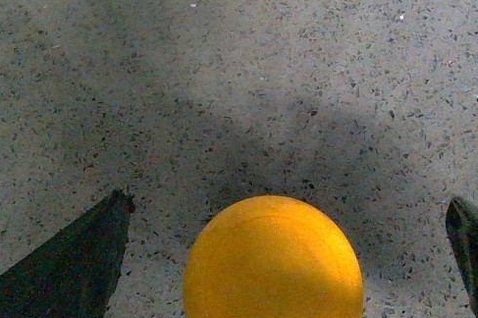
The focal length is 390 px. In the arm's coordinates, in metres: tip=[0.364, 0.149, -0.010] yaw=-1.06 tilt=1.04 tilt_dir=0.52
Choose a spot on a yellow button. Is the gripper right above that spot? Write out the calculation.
Yellow button: pixel (273, 275)
Spot straight below the gripper: (283, 205)
Error right in the picture ≈ -0.004 m
Error up in the picture ≈ -0.020 m
Picture right, in the arm's axes = (cos(yaw), sin(yaw)) = (cos(-1.06), sin(-1.06)) = (0.489, -0.872)
Picture up, in the arm's axes = (-sin(yaw), cos(yaw)) = (0.872, 0.489)
Move = error right × picture right + error up × picture up = -0.004 × (0.489, -0.872) + (-0.020) × (0.872, 0.489) = (-0.019, -0.006) m
Target = tip + move = (0.364, 0.149) + (-0.019, -0.006) = (0.345, 0.143) m
Length of the move = √((-0.019)² + (-0.006)²) = 0.01992 m
Lined up (within 0.02 m)? 0.01992 < 0.02, so yes
